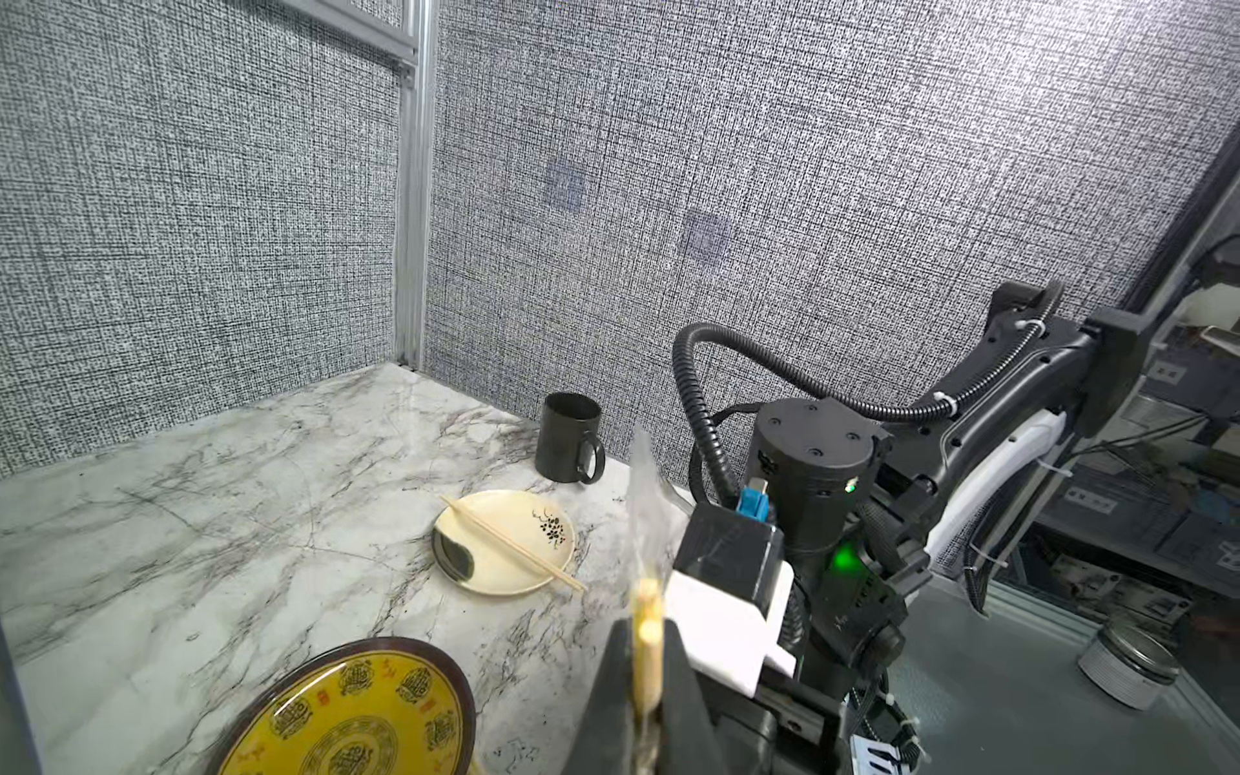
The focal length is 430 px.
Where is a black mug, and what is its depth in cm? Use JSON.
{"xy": [570, 413], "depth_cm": 62.4}
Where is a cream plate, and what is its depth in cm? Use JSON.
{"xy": [480, 563], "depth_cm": 44.1}
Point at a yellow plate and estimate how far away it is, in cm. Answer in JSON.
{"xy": [372, 712], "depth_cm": 30.7}
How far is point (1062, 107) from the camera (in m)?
0.473
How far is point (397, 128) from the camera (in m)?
0.693
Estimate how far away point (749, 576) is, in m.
0.128
